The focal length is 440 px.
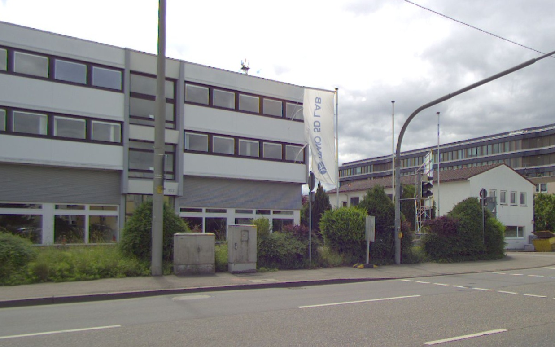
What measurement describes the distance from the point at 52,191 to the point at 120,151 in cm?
485

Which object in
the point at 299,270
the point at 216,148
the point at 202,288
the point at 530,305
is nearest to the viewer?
the point at 530,305

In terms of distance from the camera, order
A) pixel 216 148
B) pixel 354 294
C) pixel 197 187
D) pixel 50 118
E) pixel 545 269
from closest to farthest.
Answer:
pixel 354 294
pixel 545 269
pixel 50 118
pixel 197 187
pixel 216 148

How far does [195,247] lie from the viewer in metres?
12.7

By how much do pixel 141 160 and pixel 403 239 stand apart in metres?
26.3

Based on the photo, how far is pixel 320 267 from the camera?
1354 centimetres

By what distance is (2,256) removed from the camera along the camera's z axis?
1131 centimetres

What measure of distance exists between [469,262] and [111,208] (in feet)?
80.8

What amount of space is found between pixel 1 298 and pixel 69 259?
3001mm

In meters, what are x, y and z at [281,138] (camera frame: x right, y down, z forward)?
(0.45, -2.80, 38.08)

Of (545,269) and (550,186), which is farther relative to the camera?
(550,186)

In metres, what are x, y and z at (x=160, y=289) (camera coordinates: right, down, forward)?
(-2.61, 2.53, 10.06)

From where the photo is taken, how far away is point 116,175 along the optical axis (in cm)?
3214

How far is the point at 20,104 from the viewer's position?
1149 inches

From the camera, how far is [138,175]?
107 ft

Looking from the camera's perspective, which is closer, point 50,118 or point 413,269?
point 413,269

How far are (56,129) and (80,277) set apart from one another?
2773 cm

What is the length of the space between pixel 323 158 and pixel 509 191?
123 feet

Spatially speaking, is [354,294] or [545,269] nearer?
[354,294]

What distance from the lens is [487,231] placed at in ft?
62.8

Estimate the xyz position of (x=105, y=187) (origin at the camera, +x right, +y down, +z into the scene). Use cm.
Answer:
(-1176, 99, 3175)

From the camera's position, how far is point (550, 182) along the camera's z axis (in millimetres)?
58755

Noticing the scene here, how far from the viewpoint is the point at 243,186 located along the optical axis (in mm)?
36764
